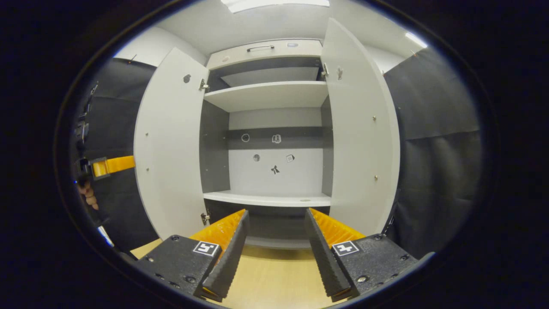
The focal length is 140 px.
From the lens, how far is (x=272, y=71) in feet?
1.44

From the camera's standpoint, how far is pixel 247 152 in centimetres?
60.2

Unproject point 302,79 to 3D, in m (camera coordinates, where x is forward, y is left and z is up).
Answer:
(0.502, -0.119, 0.387)

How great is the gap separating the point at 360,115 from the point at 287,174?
444 mm

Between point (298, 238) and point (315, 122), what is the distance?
0.53 meters

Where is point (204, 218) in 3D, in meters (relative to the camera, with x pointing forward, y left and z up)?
(0.364, 0.229, -0.224)

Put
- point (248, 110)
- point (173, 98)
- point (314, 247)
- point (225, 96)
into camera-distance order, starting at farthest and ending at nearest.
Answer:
point (248, 110) > point (225, 96) > point (173, 98) > point (314, 247)

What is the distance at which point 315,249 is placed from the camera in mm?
90

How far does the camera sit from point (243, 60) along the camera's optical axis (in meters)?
0.35

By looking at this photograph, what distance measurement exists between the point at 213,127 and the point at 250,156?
217 millimetres

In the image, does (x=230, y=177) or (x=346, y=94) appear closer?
(x=346, y=94)

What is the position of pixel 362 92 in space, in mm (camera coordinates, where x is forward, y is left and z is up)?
(156, -132, 113)

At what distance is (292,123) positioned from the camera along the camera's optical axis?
22.55 inches

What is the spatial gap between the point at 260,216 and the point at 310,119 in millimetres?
535

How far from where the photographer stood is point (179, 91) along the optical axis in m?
0.27

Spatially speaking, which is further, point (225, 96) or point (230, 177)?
point (230, 177)

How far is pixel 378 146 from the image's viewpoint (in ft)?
0.46

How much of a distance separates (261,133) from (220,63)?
0.38 metres

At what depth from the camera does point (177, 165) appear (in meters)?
0.30

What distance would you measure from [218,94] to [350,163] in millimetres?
441

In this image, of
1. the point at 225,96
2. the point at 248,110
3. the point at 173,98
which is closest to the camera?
the point at 173,98

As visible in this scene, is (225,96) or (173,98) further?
(225,96)

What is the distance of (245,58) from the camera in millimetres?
348
